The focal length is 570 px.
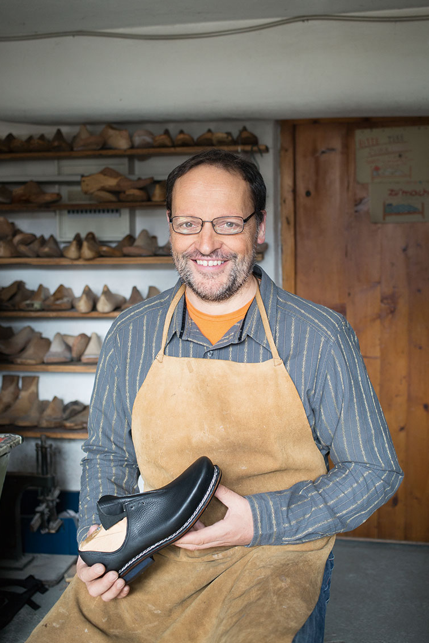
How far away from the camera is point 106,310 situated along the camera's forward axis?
311cm

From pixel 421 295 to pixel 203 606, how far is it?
2364mm

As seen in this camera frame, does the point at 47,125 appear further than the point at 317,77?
Yes

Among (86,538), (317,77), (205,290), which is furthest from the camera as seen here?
(317,77)

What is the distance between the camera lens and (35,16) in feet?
9.39

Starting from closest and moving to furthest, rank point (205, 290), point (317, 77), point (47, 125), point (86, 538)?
point (86, 538) < point (205, 290) < point (317, 77) < point (47, 125)

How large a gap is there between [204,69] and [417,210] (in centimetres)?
137

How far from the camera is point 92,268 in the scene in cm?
341

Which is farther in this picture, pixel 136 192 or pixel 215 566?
pixel 136 192

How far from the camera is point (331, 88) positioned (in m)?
2.76

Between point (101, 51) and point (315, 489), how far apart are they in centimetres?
256

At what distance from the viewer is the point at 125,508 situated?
1.31 metres

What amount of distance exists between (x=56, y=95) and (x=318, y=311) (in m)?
2.15

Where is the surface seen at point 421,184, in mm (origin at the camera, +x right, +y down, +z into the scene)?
(1139, -753, 3117)

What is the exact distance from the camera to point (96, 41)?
3.01 metres

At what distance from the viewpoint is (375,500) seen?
1.42 m

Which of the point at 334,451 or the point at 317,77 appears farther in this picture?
the point at 317,77

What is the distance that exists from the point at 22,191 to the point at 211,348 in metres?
2.03

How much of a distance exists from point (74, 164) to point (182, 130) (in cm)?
71

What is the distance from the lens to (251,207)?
1627 mm

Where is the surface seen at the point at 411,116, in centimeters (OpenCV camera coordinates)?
(105, -110, 303)

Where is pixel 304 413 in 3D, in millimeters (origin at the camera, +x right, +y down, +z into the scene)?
(237, 243, 1502)

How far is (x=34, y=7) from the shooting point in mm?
2761
